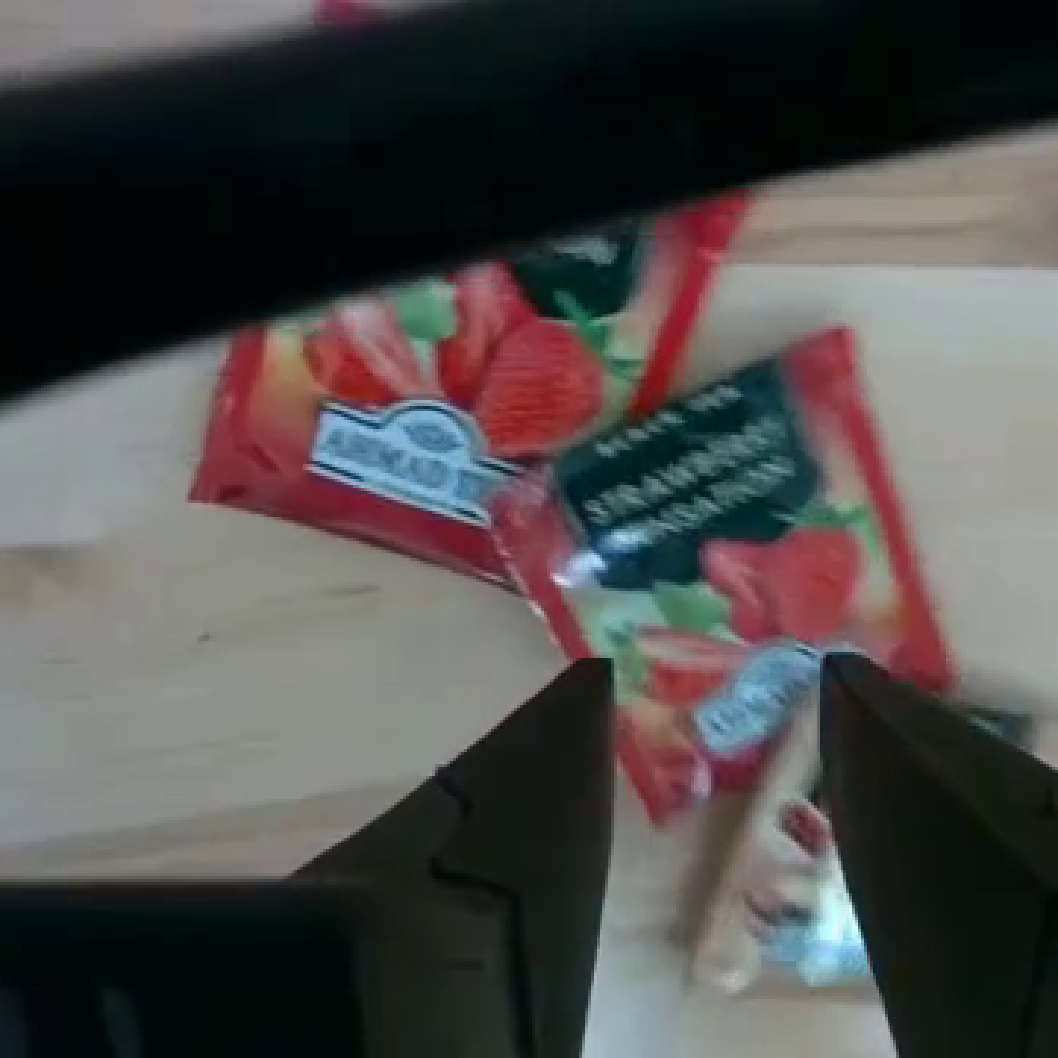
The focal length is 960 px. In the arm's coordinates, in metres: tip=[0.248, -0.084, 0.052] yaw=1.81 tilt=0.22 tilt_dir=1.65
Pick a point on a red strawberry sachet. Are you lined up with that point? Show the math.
Red strawberry sachet: pixel (706, 545)
Going straight down, the gripper lands at: (621, 518)
Gap right in the image ~ 0.015 m
Gap up in the image ~ -0.006 m
Image right, in the arm's axes = (cos(yaw), sin(yaw)) = (cos(1.81), sin(1.81)) = (-0.237, 0.972)
Image up, in the arm's axes = (-sin(yaw), cos(yaw)) = (-0.972, -0.237)
Move = gap right * image right + gap up * image up = 0.015 * (-0.237, 0.972) + (-0.006) * (-0.972, -0.237) = (0.002, 0.016) m
New position = tip + move = (0.248, -0.084) + (0.002, 0.016) = (0.250, -0.068) m
Distance to move = sqrt(0.002**2 + 0.016**2) = 0.016 m
Lined up (within 0.02 m)? 0.016 < 0.02, so yes
